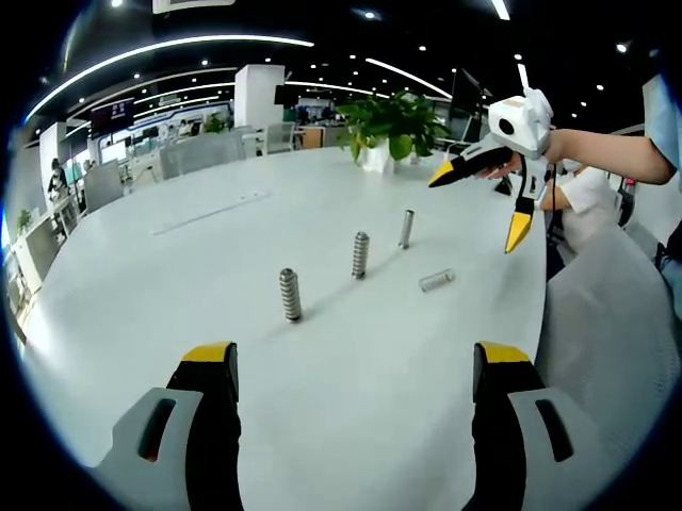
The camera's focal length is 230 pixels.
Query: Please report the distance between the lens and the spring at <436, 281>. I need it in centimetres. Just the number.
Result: 26.0
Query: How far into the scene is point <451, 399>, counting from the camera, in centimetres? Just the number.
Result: 13.9
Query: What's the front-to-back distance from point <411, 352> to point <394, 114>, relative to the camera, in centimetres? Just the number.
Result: 39.6
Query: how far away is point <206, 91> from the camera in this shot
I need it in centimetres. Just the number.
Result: 397.6
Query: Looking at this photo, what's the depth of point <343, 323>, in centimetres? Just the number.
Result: 21.1
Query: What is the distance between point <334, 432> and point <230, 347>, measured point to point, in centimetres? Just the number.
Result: 9.8
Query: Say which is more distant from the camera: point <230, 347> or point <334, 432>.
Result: point <334, 432>
